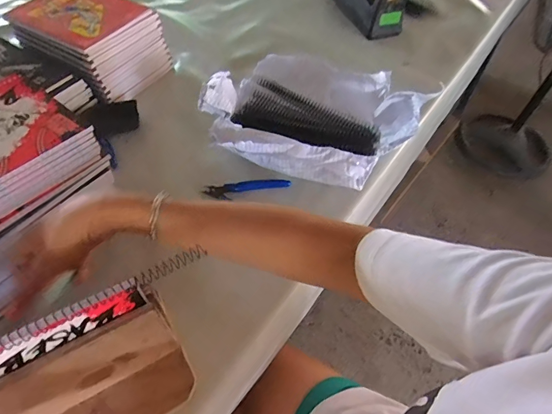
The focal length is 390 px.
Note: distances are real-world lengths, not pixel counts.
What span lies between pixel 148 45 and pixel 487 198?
5.030 ft

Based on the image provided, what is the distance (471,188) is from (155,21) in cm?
144.5

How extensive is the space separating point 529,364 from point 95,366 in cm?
33.9

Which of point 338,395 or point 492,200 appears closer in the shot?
point 338,395

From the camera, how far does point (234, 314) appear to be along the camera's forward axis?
445 millimetres

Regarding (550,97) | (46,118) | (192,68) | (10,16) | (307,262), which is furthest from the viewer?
(550,97)

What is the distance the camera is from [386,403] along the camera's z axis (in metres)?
0.54

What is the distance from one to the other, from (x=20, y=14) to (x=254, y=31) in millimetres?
469

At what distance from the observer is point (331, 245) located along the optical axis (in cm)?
34.4

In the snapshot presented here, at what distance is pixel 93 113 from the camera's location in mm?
640

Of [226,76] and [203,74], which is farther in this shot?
[203,74]

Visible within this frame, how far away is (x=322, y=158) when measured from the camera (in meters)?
0.52

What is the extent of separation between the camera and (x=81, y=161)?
41.9 cm

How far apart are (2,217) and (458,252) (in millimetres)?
415

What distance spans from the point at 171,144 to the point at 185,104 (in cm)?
9.6

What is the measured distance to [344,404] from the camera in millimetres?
533

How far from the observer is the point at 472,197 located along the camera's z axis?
1.66 m

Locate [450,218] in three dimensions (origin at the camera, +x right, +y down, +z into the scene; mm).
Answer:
(709, 45, 1612)

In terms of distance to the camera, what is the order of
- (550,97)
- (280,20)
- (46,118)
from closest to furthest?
(46,118) < (280,20) < (550,97)

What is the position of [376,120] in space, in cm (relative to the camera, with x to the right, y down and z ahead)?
(16.2, -14.0, 63.3)

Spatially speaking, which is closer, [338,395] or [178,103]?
[338,395]

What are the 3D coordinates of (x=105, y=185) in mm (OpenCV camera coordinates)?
(-204, -26, 461)

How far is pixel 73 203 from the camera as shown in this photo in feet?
1.15
